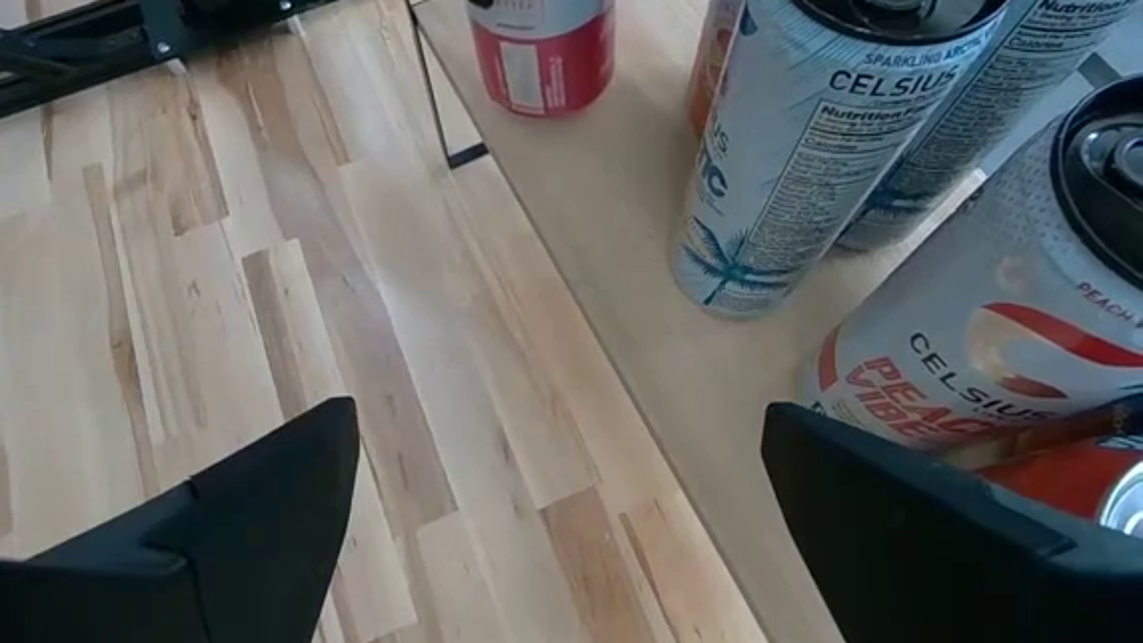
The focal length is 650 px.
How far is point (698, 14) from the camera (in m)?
0.347
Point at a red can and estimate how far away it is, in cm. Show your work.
Pixel: (546, 26)
Opposite edges: (474, 35), (612, 35)
Size in the image = 612 − 474 = 138 px
Real size ≈ 6.2 cm
Depth = focal length × real size / size in the image = 650 × 6.2 / 138 = 29.2 cm
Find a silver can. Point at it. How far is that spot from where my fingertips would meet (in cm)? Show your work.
Where the fingertips would meet: pixel (579, 424), depth ≈ 10.9 cm
Silver can: pixel (866, 26), depth ≈ 14.0 cm
Forward = object depth − fingertip depth = 14.0 − 10.9 = 3.1 cm
Right of the fingertips ≈ 6.6 cm
Down from the fingertips ≈ -8.1 cm
Total distance = √(forward² + right² + down²) = √(3.1² + 6.6² + (-8.1)²) = 10.9 cm
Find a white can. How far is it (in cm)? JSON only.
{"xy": [990, 344], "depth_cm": 14.9}
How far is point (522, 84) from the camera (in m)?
0.299
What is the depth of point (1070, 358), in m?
0.135
